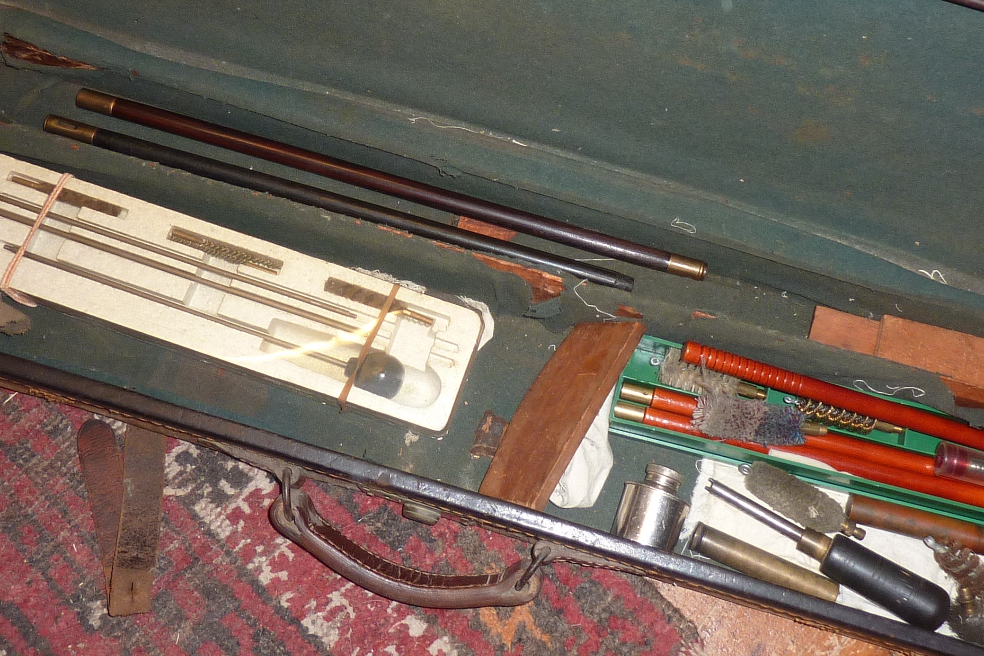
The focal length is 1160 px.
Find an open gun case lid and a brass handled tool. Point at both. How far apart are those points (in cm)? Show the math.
Open gun case lid: at (541, 116), depth ~ 67.7 cm
Brass handled tool: at (391, 185), depth ~ 70.4 cm
Gap in the image plane ~ 10.0 cm
Depth gap = 70.4 - 67.7 = 2.7 cm
Total distance = sqrt(gap in the image plane**2 + depth gap**2) = sqrt(10.0**2 + 2.7**2) = 10.4 cm
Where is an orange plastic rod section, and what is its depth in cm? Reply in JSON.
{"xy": [859, 467], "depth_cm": 66.9}
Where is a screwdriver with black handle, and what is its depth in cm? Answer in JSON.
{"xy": [853, 565], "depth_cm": 65.7}
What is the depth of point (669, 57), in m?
0.623
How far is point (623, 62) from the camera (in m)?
0.633
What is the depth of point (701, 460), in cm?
70.2
